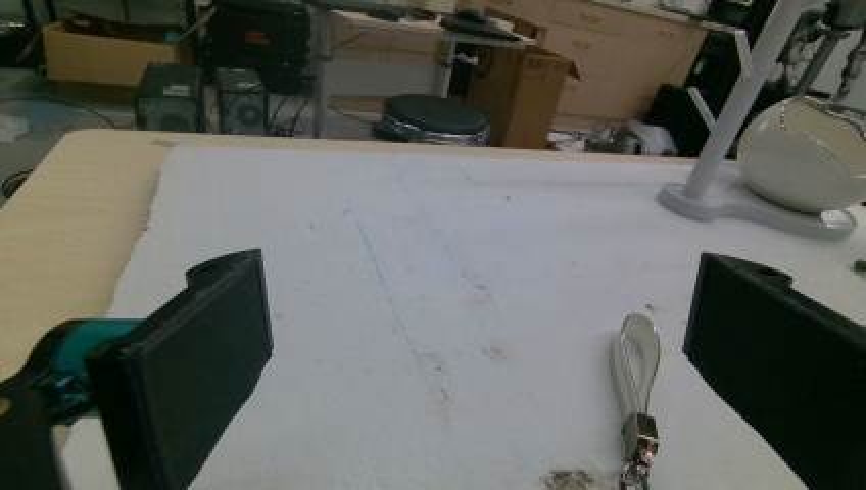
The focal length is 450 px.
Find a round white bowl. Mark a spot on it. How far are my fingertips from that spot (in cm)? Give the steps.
Where the fingertips would meet: pixel (471, 274), depth ~ 11.4 cm
Round white bowl: pixel (801, 152), depth ~ 43.5 cm
Ahead = object depth - fingertip depth = 43.5 - 11.4 = 32.1 cm
Right of the fingertips ~ 35.5 cm
Down from the fingertips ~ -9.9 cm
Straight-line distance = sqrt(ahead**2 + right**2 + down**2) = sqrt(32.1**2 + 35.5**2 + (-9.9)**2) = 48.9 cm
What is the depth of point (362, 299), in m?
0.250
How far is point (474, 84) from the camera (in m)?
2.645
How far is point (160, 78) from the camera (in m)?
1.408
